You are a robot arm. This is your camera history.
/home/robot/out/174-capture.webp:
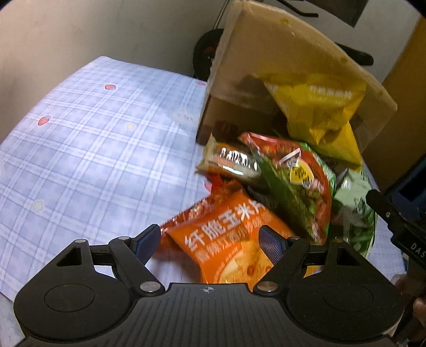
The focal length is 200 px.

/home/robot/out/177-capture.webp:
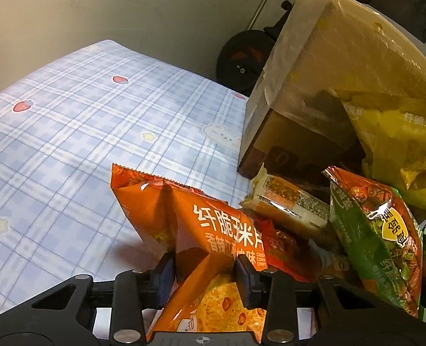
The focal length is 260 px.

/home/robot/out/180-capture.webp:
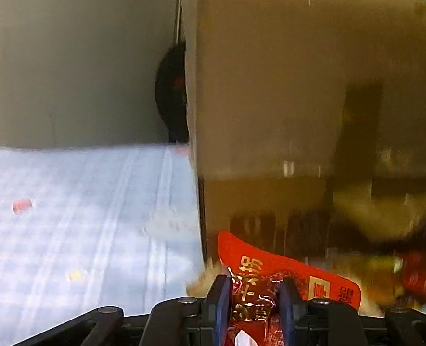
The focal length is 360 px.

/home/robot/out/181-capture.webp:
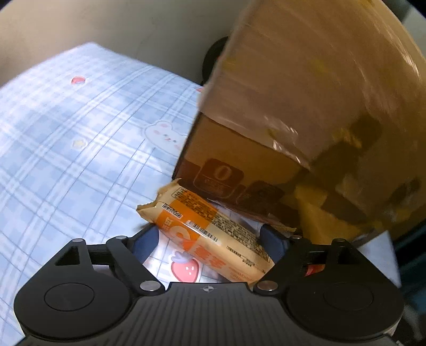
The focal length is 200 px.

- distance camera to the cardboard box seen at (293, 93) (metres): 0.104
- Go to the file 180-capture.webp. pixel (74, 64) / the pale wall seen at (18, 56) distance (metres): 0.231
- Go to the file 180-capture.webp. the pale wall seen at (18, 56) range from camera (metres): 0.963
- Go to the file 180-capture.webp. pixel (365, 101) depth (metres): 0.212
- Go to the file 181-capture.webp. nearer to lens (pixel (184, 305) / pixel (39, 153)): pixel (184, 305)
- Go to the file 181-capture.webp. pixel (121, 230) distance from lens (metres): 0.155
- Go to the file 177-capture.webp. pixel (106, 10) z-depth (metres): 0.840
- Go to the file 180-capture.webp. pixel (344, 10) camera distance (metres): 0.182
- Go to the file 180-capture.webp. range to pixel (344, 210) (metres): 0.238
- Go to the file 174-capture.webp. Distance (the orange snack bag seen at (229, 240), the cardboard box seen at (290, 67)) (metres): 0.218
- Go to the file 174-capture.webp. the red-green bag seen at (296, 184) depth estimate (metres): 0.177
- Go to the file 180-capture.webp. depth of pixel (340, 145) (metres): 0.226
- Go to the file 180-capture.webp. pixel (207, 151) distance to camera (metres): 0.226
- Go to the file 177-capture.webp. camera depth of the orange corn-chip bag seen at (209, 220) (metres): 0.135
